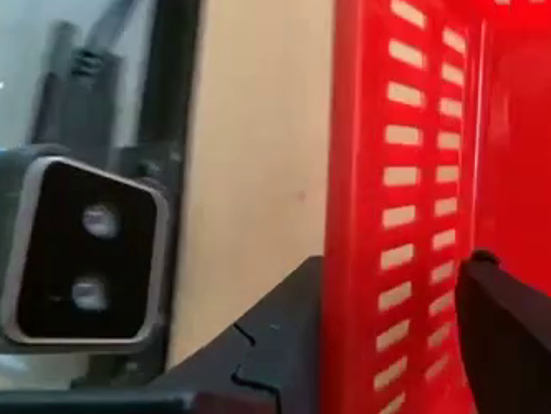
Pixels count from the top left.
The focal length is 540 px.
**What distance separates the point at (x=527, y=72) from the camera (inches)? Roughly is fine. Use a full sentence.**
From where the picture was taken, the point at (x=527, y=72) is about 5in away.

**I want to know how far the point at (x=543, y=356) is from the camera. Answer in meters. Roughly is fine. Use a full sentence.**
Relative to the camera, the point at (x=543, y=356) sits at a depth of 0.07m.

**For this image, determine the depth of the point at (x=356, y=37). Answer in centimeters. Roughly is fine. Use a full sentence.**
The estimated depth of the point at (x=356, y=37) from the camera is 8cm.

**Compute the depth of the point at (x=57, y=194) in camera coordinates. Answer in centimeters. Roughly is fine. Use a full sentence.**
The depth of the point at (x=57, y=194) is 13cm.

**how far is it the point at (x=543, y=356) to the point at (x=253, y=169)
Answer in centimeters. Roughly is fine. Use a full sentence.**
The distance separating the point at (x=543, y=356) and the point at (x=253, y=169) is roughly 11cm.

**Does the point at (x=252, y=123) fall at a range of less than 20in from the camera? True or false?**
true

